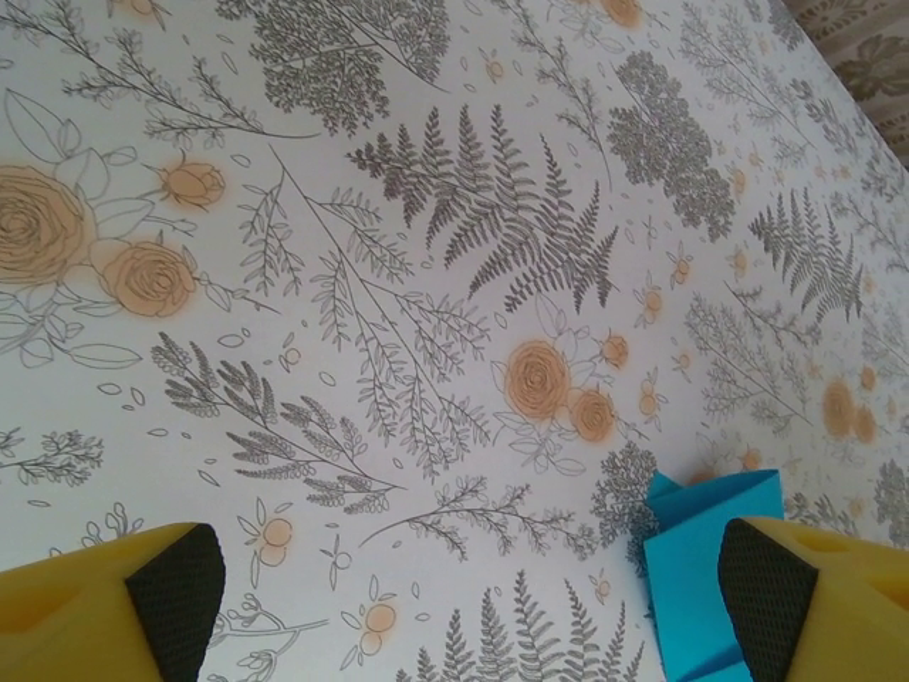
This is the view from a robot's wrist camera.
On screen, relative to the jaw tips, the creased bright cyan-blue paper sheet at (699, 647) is lower.
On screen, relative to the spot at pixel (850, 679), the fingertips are higher.
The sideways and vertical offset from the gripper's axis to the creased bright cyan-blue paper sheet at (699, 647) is 13 centimetres right and 21 centimetres down.
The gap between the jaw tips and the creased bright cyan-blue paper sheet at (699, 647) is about 28 centimetres.
